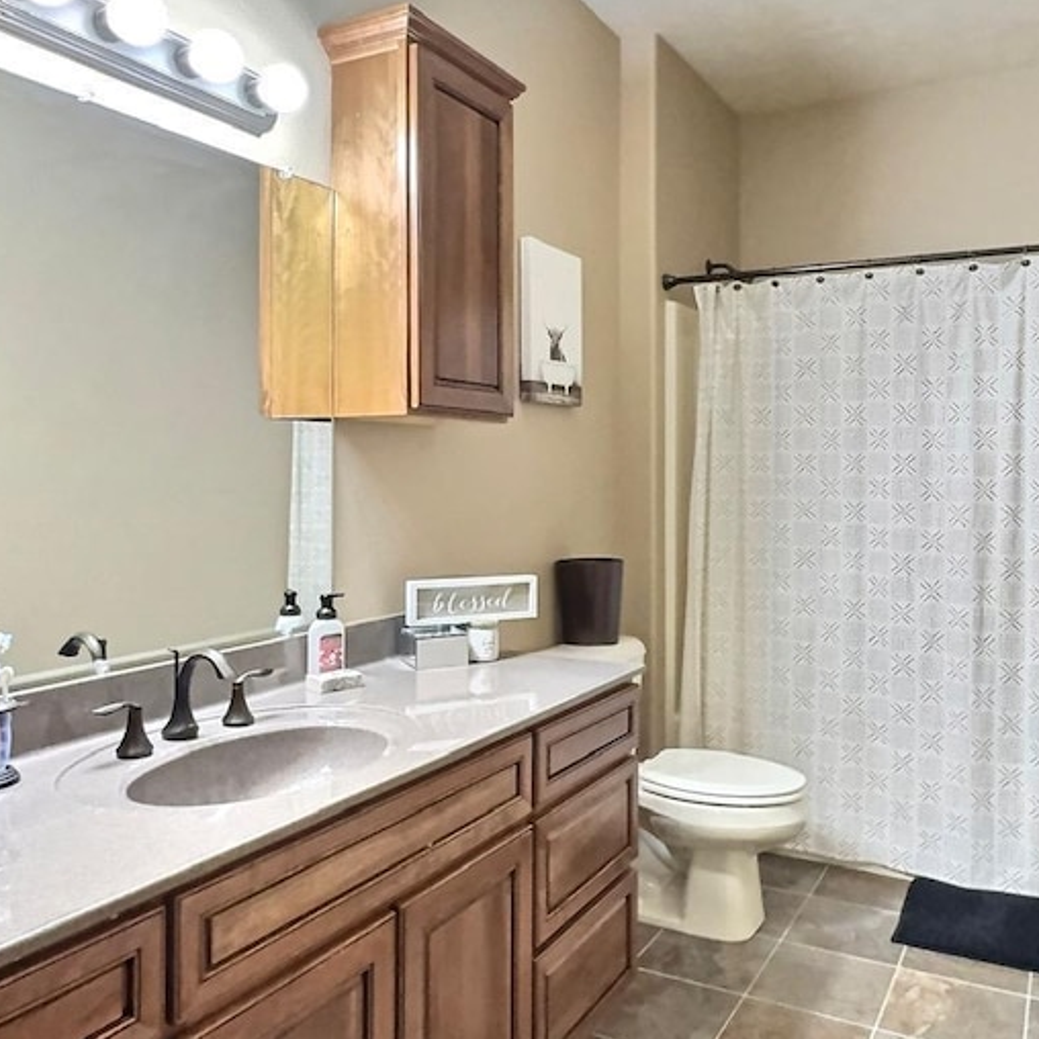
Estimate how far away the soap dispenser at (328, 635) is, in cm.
189.1
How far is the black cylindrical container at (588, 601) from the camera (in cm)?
271.9
